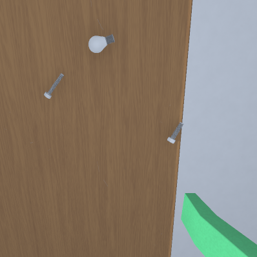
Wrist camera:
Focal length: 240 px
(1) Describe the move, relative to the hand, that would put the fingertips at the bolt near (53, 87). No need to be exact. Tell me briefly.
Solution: Travel 0.06 m left, 0.02 m up and 0.29 m forward.
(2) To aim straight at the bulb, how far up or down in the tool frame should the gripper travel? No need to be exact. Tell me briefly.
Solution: A correction of 0.08 m up.
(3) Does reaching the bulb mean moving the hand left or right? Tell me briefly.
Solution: My answer: right.
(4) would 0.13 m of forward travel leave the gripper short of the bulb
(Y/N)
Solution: Y
